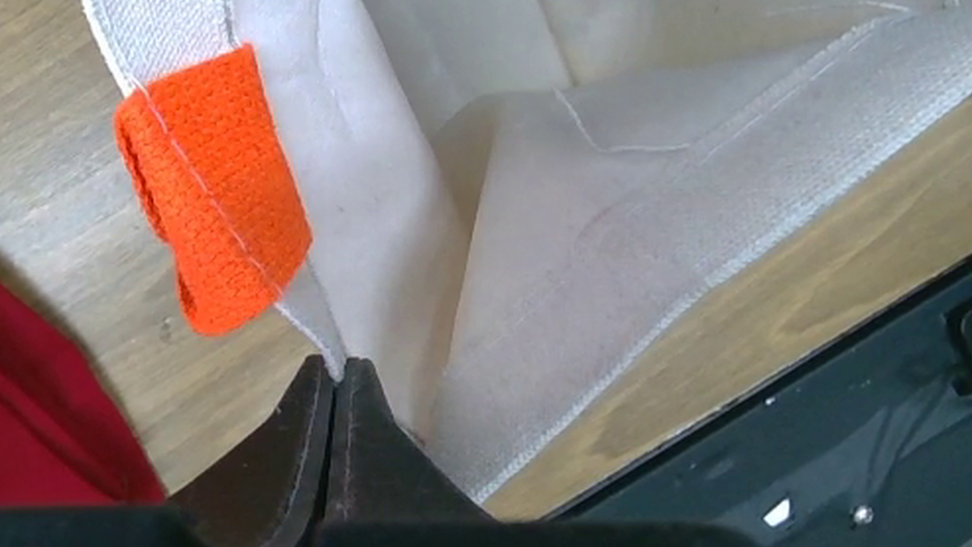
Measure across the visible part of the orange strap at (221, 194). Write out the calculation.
Actual size ≈ 3.9 cm
Opposite edges: (176, 74), (265, 307)
Size in the image = √((265 − 176)² + (307 − 74)²) = 249 px
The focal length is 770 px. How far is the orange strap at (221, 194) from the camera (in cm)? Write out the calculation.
Distance from the camera = focal length × actual size ÷ size in the image = 770 × 3.9 ÷ 249 = 12.1 cm
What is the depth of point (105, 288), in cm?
32.5
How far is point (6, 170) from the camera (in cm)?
31.5
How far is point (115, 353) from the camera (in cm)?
32.8
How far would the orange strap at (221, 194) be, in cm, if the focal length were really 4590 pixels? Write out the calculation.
Distance from the camera = focal length × actual size ÷ size in the image = 4590 × 3.9 ÷ 249 = 71.9 cm
